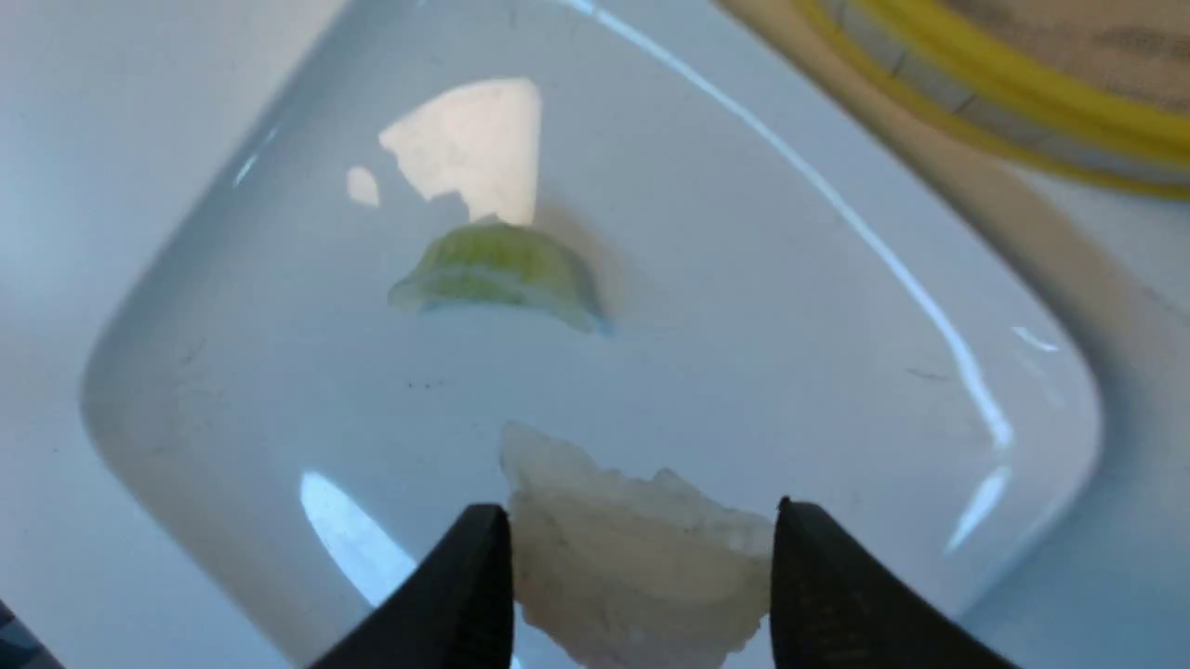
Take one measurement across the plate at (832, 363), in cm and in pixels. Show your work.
Real size ≈ 27.3 cm
Edge pixels: (96, 349), (1019, 280)
Size in pixels = √((1019 - 96)² + (349 - 280)²) = 926 px
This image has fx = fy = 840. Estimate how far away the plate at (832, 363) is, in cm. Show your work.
Distance from the camera = focal length × real size / size in pixels = 840 × 27.3 / 926 = 24.8 cm
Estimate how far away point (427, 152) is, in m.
0.257
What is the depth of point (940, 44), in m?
0.173
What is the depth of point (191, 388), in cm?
27.7
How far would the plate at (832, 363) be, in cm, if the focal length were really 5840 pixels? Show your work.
Distance from the camera = focal length × real size / size in pixels = 5840 × 27.3 / 926 = 172.2 cm
